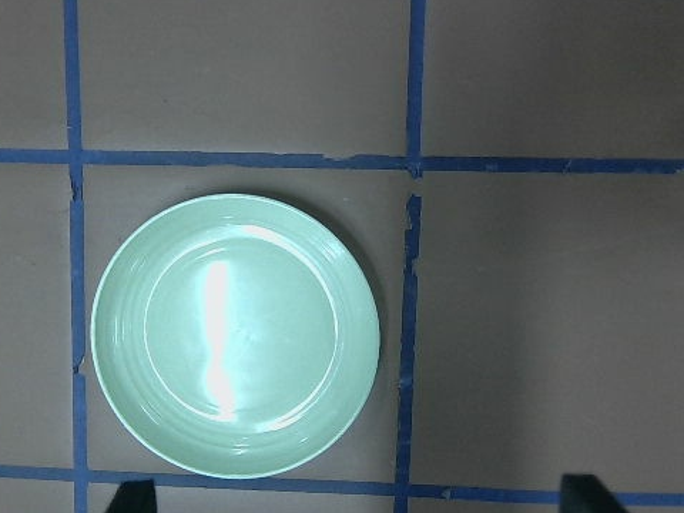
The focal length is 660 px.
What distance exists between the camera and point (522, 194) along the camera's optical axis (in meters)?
0.471

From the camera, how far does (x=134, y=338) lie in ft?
1.564

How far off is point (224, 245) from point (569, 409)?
278 millimetres

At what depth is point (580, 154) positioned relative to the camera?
1.535ft

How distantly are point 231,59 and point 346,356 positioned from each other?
0.228 m

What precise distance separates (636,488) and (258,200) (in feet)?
1.145

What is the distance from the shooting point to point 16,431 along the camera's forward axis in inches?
19.42

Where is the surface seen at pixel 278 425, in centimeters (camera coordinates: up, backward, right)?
(-12.5, -48.8, -4.7)

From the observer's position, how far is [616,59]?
0.459 meters

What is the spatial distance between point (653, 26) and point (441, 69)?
5.68 inches

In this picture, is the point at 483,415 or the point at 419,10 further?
the point at 483,415

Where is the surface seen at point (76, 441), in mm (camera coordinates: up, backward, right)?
(-141, -494, -203)

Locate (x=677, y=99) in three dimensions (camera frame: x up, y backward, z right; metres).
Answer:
(0.108, -0.463, 0.229)

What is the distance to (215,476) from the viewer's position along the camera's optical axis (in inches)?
18.91

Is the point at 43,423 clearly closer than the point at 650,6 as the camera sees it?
No

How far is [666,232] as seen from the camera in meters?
0.475

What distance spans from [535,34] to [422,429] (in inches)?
11.47

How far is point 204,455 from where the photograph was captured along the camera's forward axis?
0.485m

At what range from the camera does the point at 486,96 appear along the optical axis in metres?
0.462

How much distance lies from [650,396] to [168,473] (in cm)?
36.1
